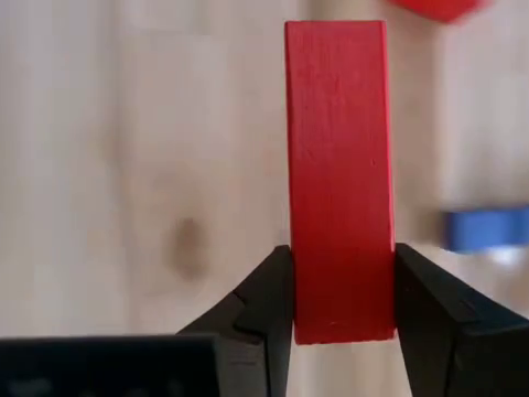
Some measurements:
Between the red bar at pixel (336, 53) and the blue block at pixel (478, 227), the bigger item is the red bar.
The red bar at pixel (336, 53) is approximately 0.03 m in width.
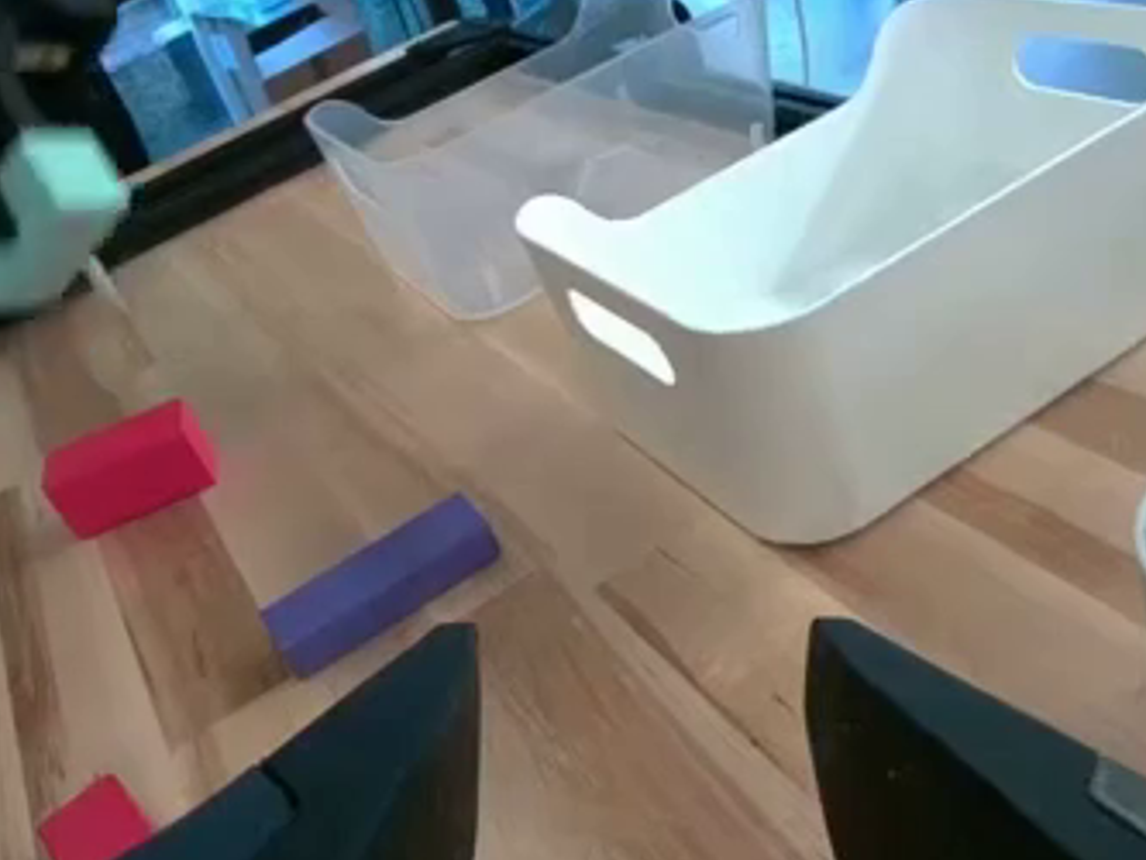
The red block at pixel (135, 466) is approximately 0.04 m in width.
